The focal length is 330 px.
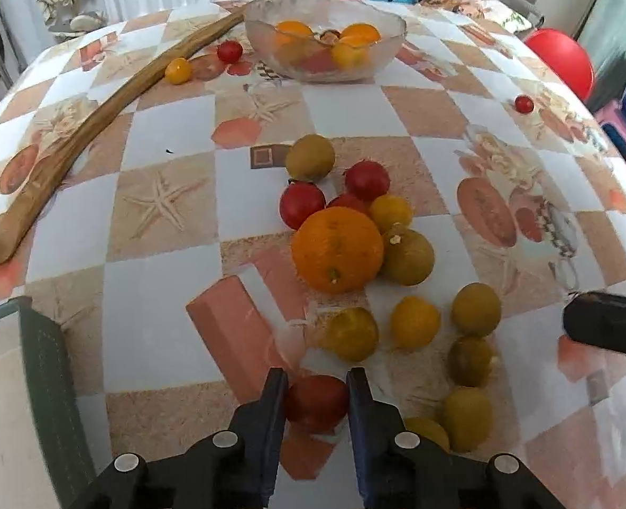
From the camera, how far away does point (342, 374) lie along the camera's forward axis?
0.13 metres

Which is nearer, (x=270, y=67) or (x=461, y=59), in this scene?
(x=270, y=67)

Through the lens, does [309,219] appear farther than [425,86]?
No

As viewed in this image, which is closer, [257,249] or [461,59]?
[257,249]

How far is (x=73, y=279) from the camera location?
140 millimetres

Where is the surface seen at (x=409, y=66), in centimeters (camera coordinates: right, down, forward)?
(8.9, -18.0, 26.3)

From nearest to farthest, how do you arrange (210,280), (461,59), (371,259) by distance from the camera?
(371,259) < (210,280) < (461,59)

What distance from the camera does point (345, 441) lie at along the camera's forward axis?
11.7 cm

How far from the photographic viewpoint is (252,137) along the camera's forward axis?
0.638 ft

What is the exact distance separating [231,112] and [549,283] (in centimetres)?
23.6

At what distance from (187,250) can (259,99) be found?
129 millimetres

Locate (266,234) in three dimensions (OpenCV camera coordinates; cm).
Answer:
(-2.3, -1.0, 16.1)

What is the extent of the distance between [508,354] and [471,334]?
0.114 feet

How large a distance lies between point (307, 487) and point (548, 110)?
0.41m

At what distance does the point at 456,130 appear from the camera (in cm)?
22.0

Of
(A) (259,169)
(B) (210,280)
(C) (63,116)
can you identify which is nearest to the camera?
(B) (210,280)

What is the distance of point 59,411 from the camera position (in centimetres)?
8.6

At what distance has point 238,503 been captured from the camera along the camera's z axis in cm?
5.8

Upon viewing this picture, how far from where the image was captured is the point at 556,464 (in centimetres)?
11.1

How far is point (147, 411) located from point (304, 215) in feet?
0.37

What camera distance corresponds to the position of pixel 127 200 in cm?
16.5

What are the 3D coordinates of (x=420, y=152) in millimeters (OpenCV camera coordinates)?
(70, -69, 202)

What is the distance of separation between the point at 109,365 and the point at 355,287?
117mm
